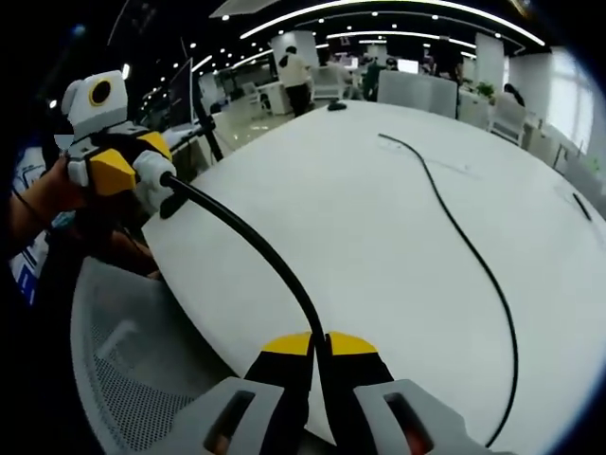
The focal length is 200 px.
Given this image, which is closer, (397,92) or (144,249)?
(144,249)

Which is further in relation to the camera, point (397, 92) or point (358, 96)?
point (358, 96)

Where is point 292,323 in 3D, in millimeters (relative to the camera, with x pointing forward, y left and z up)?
(225, 24, -106)

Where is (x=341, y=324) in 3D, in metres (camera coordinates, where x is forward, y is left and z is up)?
(0.215, -0.034, -0.103)

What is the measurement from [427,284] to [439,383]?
0.429ft

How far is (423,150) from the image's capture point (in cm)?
46.7

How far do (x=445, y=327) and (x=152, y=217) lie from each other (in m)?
0.71

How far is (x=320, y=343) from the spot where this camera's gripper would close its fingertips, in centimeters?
2.5

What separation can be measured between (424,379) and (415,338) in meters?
0.05

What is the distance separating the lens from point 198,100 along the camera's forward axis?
0.51 meters

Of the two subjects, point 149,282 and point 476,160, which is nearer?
point 149,282

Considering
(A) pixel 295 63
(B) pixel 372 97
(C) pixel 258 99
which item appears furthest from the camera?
(C) pixel 258 99

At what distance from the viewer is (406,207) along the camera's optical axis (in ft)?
1.07

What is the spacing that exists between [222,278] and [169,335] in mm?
127

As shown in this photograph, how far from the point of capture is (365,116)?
0.73 meters

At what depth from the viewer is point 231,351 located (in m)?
0.21

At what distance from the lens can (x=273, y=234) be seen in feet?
1.08

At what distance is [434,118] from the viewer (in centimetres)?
69.4

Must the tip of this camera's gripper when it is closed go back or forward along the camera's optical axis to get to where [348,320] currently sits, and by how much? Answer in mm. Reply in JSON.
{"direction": "forward", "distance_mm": 92}

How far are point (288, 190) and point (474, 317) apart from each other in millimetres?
402

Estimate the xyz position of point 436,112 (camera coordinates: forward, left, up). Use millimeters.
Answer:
(734, -635, 630)

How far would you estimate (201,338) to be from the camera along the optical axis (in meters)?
0.23

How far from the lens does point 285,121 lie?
3.21m

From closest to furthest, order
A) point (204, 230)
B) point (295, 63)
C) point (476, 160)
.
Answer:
point (204, 230) < point (476, 160) < point (295, 63)

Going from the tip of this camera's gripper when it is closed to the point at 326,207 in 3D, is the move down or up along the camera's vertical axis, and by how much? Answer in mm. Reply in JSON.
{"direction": "up", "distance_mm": 113}

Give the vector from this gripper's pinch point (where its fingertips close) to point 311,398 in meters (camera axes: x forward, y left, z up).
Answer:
(0.035, 0.004, -0.110)

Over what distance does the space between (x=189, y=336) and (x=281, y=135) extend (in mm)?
687
